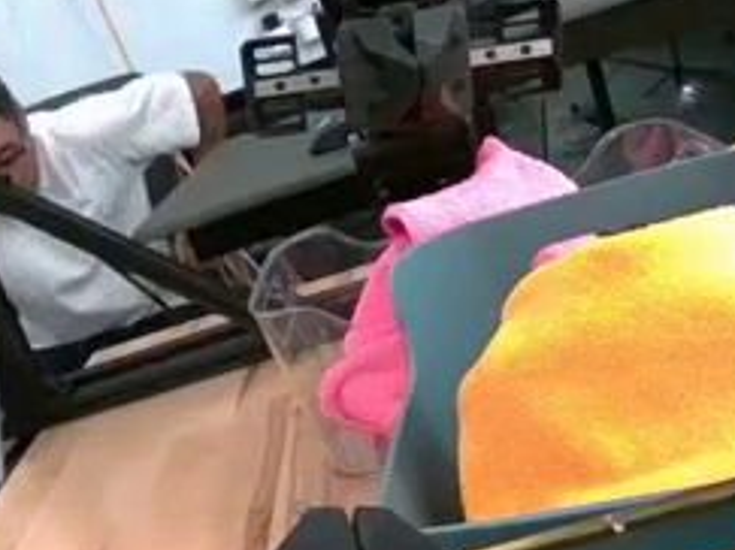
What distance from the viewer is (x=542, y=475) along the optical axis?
342 mm

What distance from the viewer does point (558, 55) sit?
0.595 meters

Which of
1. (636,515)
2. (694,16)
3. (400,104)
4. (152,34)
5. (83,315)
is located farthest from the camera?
(152,34)

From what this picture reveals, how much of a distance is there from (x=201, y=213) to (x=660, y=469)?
3.076 ft

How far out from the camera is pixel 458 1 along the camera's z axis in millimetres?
603

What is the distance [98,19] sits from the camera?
11.322 ft

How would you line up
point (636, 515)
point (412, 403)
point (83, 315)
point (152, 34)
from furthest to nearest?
point (152, 34) → point (83, 315) → point (412, 403) → point (636, 515)

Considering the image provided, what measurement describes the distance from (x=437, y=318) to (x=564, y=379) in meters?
0.148

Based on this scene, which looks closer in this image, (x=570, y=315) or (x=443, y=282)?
(x=570, y=315)

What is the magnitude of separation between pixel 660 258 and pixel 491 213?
0.671 ft

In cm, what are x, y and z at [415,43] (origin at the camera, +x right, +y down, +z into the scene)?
(2.4, -12.4, 55.5)

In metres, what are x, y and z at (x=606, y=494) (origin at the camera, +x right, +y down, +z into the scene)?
(0.077, 0.072, 0.325)

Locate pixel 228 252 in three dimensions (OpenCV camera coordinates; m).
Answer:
(-0.171, -0.026, 1.199)

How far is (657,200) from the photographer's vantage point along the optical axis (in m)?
0.463

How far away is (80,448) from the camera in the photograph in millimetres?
725

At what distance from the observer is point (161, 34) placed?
11.492 feet

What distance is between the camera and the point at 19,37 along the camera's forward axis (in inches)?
134.57

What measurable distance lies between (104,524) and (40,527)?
2.17 inches

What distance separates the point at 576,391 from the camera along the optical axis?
335 millimetres

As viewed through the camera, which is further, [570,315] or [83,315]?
[83,315]

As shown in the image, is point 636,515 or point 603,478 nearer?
point 636,515

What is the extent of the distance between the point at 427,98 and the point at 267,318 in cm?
15.7

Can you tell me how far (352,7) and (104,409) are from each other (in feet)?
1.279
